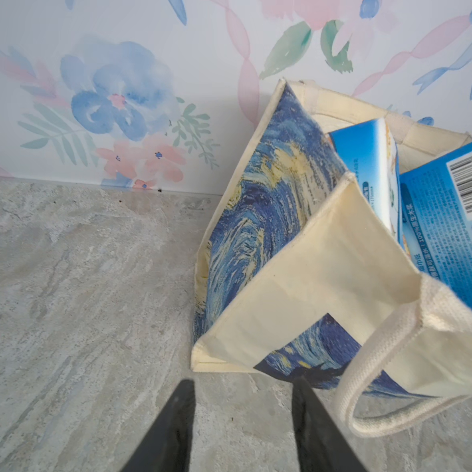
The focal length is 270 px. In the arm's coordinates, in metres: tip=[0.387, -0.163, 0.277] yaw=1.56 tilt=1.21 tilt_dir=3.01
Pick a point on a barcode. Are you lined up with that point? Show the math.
Barcode: at (467, 183)
Spot straight below the gripper: (170, 456)
Gap right in the image ≈ 0.169 m
Gap up in the image ≈ 0.137 m
Image right, in the arm's axes = (cos(yaw), sin(yaw)) = (cos(1.56), sin(1.56)) = (0.011, 1.000)
Image up, in the arm's axes = (-sin(yaw), cos(yaw)) = (-1.000, 0.011)
Move = gap right × image right + gap up × image up = 0.169 × (0.011, 1.000) + 0.137 × (-1.000, 0.011) = (-0.135, 0.171) m
Target = tip + move = (0.387, -0.163) + (-0.135, 0.171) = (0.252, 0.008) m
Distance to move = √((-0.135)² + 0.171²) = 0.218 m
Lined up (within 0.02 m)? 0.218 ≥ 0.02, so no
